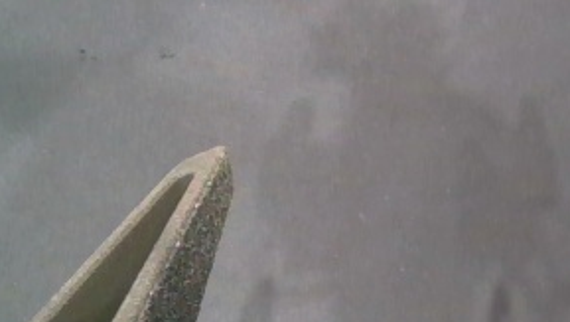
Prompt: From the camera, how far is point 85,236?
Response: roughly 28.0 cm

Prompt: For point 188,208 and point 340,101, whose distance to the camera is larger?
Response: point 340,101

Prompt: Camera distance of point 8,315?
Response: roughly 27.4 cm

